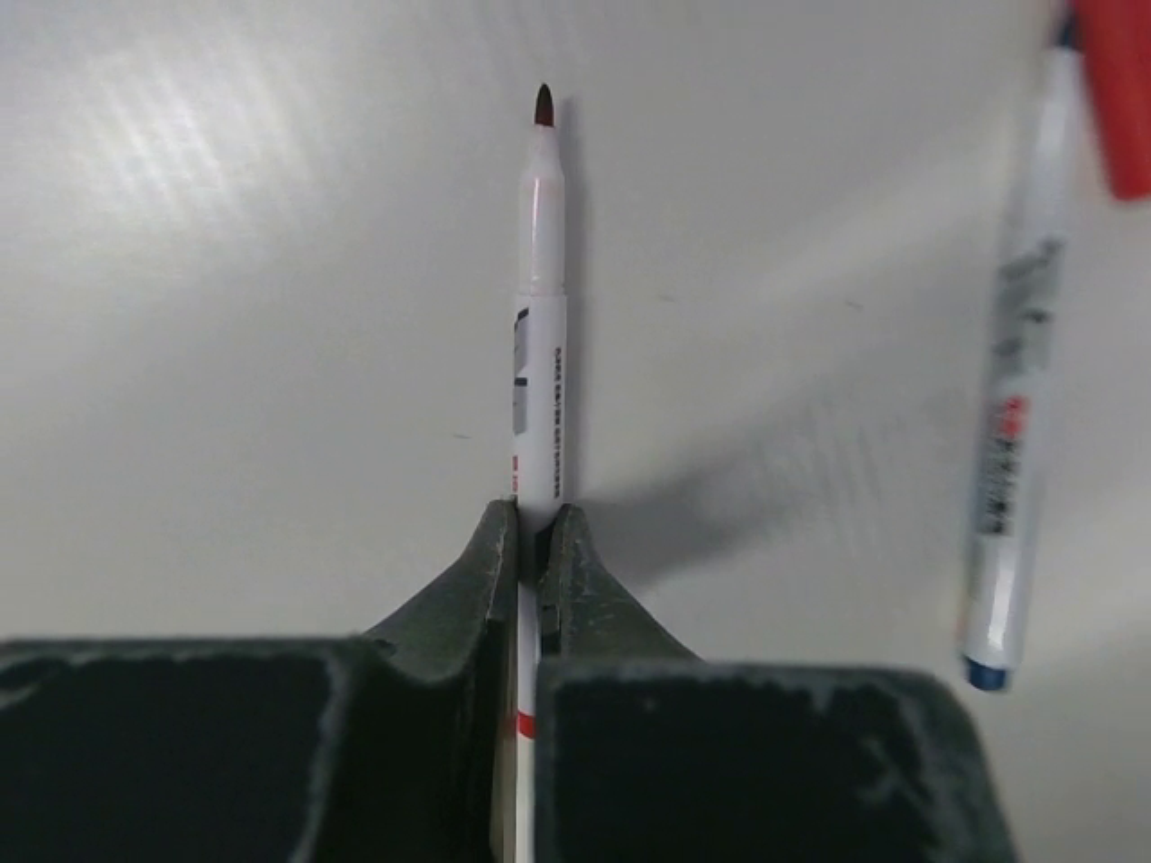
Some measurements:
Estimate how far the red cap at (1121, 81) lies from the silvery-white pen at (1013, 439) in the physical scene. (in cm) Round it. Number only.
7

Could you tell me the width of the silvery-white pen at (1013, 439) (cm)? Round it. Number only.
1

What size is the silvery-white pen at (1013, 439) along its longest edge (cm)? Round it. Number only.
13

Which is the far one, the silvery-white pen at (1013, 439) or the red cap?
silvery-white pen

